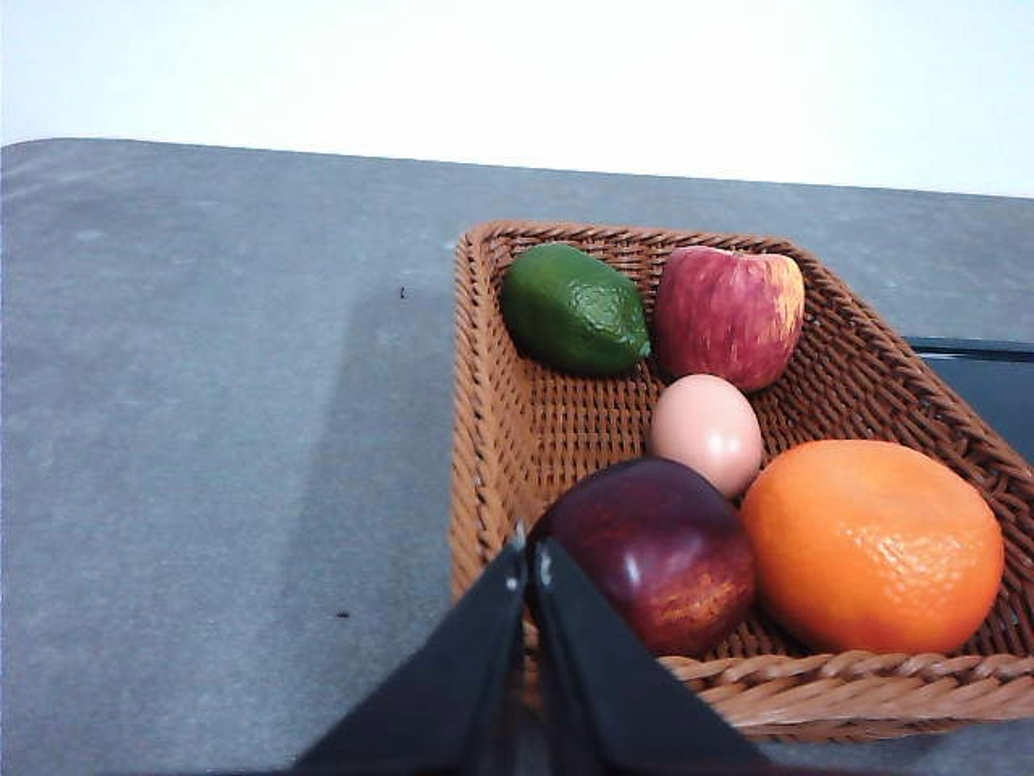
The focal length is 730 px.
1. When the green avocado-like fruit near column 572, row 311 is spotted after the red apple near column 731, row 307 during a straight side-to-side glance across the photo, toward which side, left or right, is the glance moving?
left
2. To shrink the gap between the orange fruit near column 881, row 550 and the green avocado-like fruit near column 572, row 311, which way in the picture should the orange fruit near column 881, row 550 be slid, right or left?
left
3. To centre the red apple in view, should the wrist camera pan right or left?
right
4. If the egg near column 705, row 427 should be pushed toward the orange fruit near column 881, row 550, do the fingers go on its left or right side in the camera image?
left
